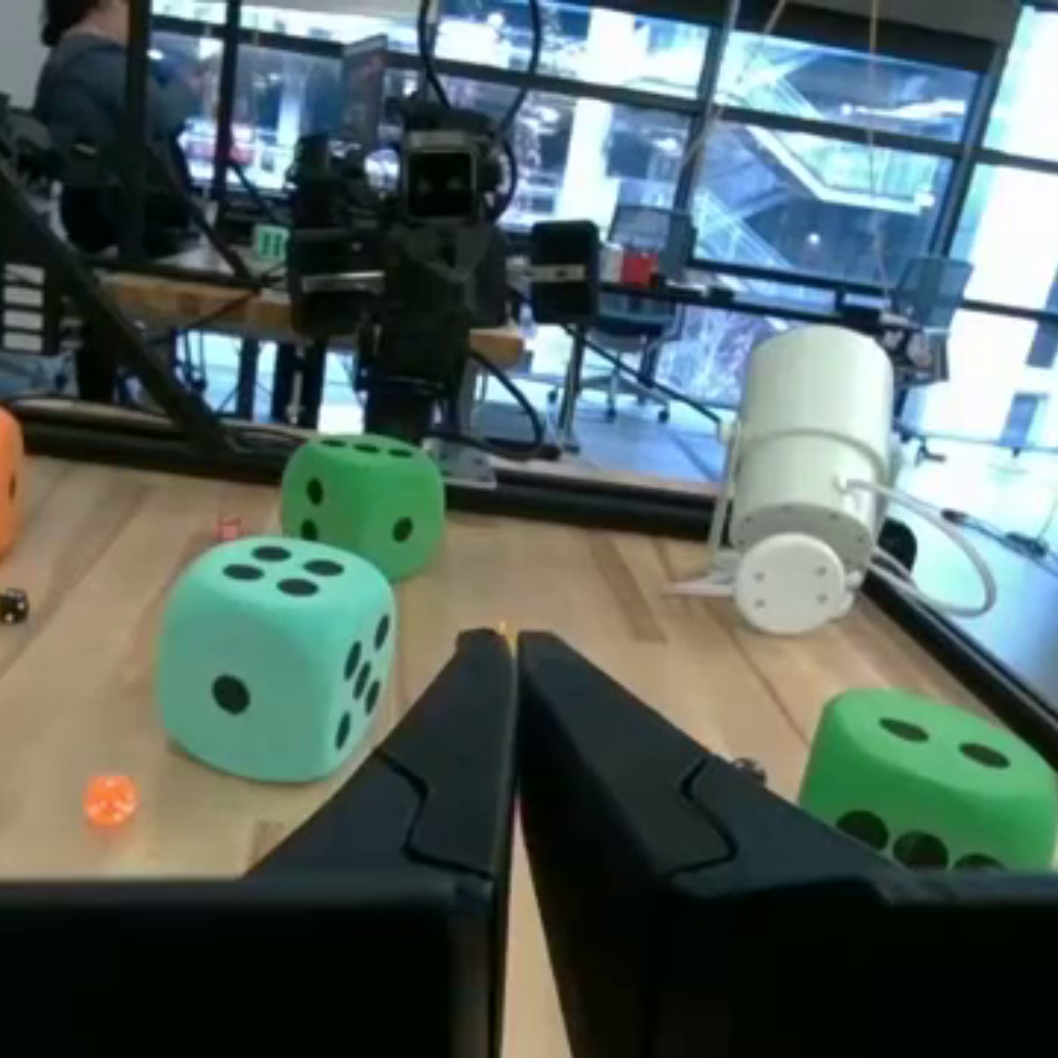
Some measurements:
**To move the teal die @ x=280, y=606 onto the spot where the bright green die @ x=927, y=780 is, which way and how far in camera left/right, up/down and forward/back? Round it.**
9 in to the right, 2 in down and 2 in back

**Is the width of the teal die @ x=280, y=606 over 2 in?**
Yes

